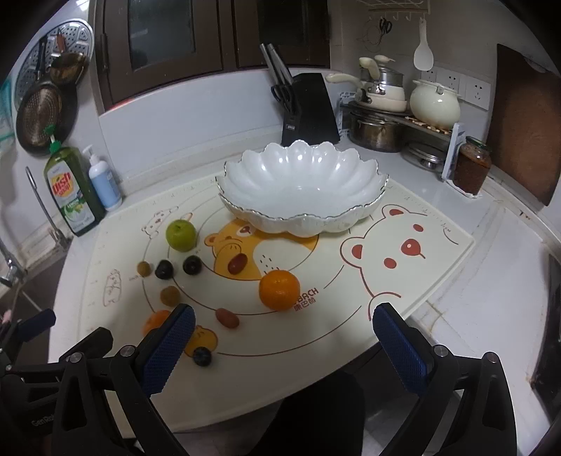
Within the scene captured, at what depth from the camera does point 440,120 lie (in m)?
0.398

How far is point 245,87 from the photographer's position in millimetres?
492

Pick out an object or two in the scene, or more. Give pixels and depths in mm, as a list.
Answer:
- white bowl (302,182): 433 mm

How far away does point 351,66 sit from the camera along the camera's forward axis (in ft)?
1.850

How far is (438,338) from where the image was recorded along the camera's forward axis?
0.188m

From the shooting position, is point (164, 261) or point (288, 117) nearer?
point (164, 261)

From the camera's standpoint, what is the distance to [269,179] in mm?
436

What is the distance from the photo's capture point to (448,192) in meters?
0.422

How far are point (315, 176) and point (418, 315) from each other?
333 millimetres

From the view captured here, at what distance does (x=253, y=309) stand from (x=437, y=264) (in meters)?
0.271

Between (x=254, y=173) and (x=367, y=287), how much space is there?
0.308m

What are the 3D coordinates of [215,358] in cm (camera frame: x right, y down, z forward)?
(-7.2, 12.4, 19.7)

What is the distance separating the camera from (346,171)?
1.346 feet

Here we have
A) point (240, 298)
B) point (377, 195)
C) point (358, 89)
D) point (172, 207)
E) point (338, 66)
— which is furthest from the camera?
point (338, 66)

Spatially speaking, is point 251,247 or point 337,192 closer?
point 251,247

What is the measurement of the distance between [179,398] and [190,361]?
4.6cm

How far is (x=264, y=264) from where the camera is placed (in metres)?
0.290

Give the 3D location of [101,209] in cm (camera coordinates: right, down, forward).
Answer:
(-47.2, -8.2, 40.9)
